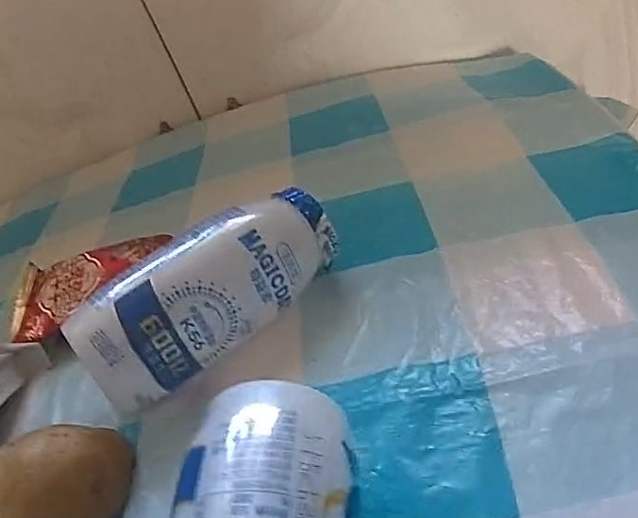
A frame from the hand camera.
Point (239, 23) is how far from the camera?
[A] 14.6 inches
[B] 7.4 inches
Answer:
[A]
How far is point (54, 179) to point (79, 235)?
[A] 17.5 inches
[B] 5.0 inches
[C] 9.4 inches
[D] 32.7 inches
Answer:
[B]
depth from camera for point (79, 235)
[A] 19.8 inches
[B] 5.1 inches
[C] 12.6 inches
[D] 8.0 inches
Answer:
[C]
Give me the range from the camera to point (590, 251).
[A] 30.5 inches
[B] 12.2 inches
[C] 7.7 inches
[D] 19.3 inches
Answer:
[C]
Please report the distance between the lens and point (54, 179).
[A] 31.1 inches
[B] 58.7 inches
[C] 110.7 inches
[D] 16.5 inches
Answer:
[D]
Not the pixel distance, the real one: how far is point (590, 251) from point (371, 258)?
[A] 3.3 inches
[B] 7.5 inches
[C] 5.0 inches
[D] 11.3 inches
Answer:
[A]
